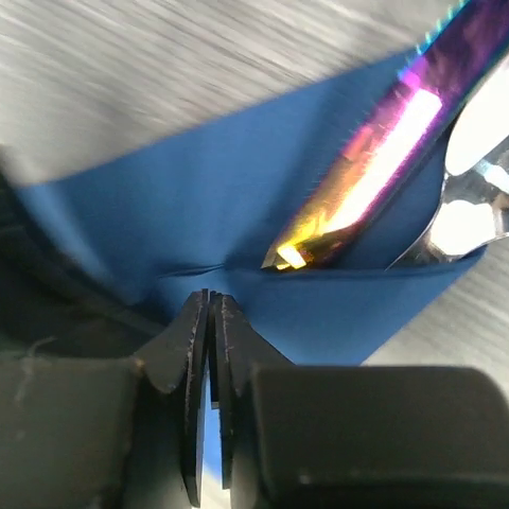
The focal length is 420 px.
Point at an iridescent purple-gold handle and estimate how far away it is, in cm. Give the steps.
Location: (423, 101)
Opposite edges: (373, 110), (427, 151)
Size in the image = √((427 - 373)² + (151 - 110)²) = 68 px
Real size ≈ 1.8 cm
Depth = focal length · real size / size in the image = 420 · 1.8 / 68 = 11.1 cm
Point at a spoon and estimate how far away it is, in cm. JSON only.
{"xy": [498, 195], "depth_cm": 10.3}
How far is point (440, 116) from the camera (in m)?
0.103
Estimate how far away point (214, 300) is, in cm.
13.6
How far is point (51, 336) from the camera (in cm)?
11.9
